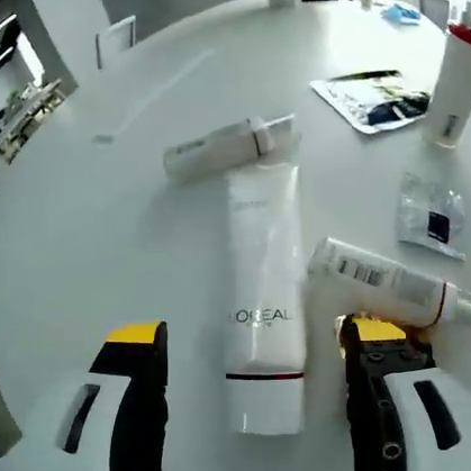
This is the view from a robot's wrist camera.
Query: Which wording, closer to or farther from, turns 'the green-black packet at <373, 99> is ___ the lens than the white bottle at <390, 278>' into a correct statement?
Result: Farther from.
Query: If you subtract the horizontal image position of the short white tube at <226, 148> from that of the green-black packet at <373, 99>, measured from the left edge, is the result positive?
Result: Yes.
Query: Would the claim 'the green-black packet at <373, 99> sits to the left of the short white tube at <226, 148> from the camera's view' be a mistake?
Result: Yes.
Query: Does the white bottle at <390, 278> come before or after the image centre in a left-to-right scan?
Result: After.
